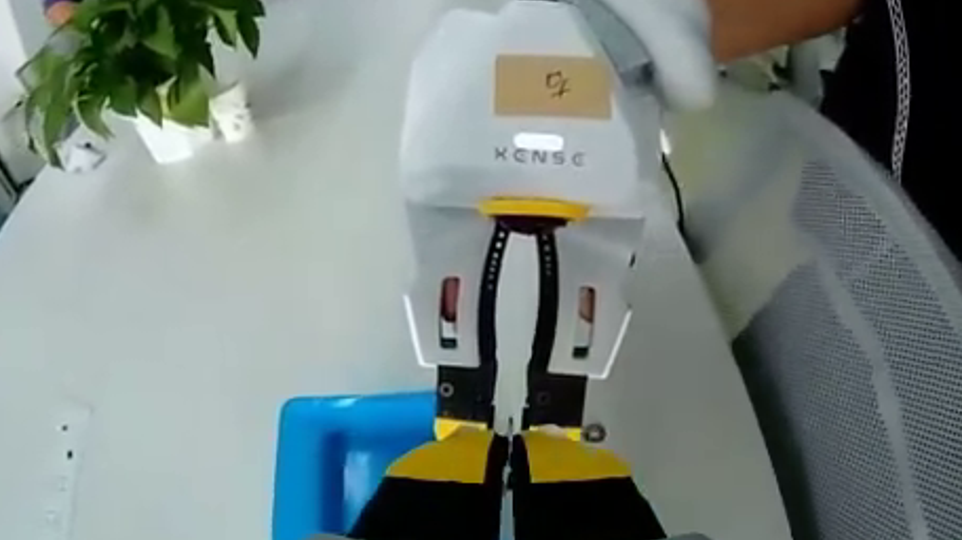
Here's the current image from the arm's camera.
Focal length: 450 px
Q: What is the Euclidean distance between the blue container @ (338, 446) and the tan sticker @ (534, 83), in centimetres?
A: Approx. 27.1cm.
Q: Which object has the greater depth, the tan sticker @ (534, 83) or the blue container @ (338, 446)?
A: The blue container.
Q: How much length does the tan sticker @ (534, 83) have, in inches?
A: Approx. 1.0in.
